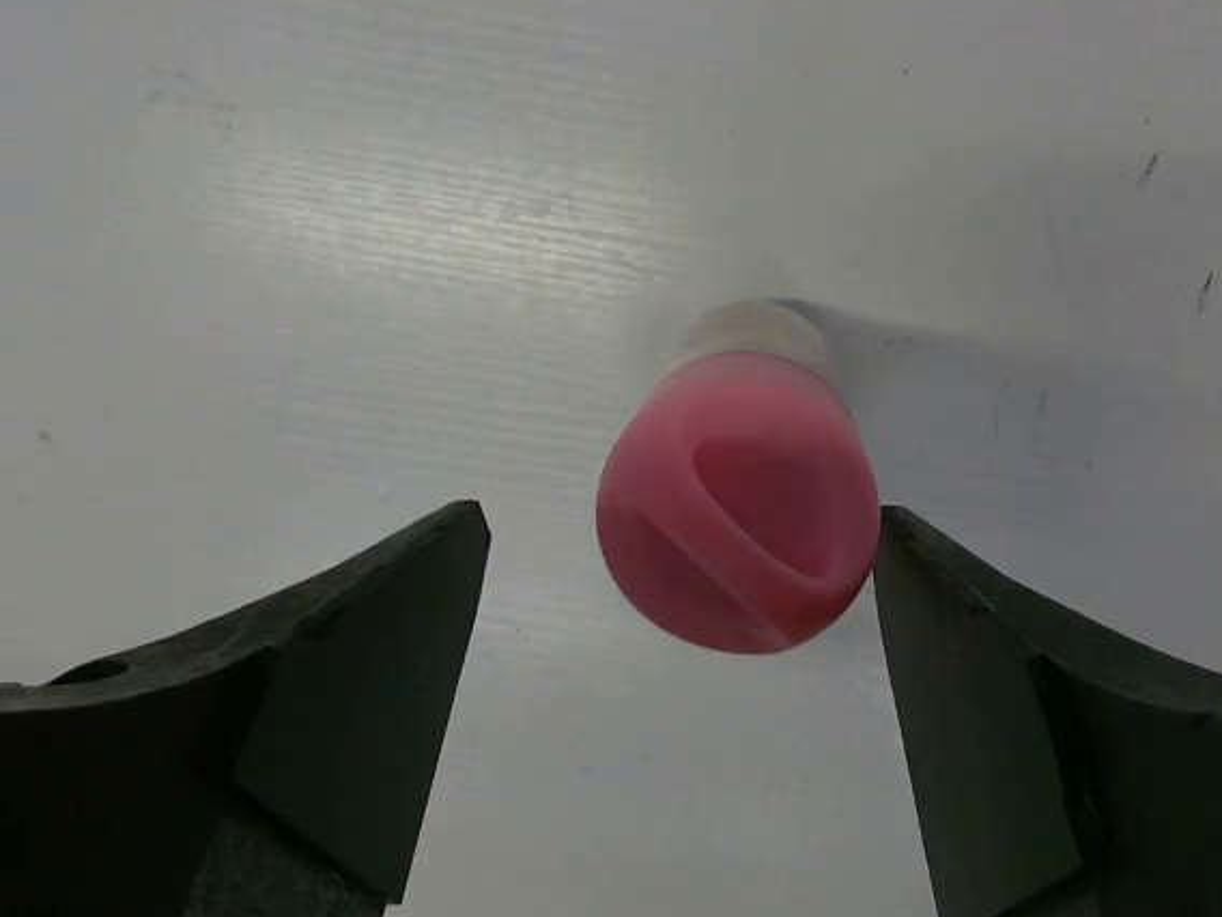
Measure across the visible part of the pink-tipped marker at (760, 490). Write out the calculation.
Real size ≈ 4.0 cm
Edge pixels: (640, 413), (872, 562)
Apparent size = √((872 − 640)² + (562 − 413)²) = 276 px
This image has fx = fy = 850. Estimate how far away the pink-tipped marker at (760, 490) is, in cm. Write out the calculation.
Depth = focal length × real size ÷ apparent size = 850 × 4.0 ÷ 276 = 12.3 cm
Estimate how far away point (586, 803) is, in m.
0.27
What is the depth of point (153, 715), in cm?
6.4
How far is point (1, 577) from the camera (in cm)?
27.1
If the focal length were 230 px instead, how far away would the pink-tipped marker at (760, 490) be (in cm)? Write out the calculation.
Depth = focal length × real size ÷ apparent size = 230 × 4.0 ÷ 276 = 3.3 cm
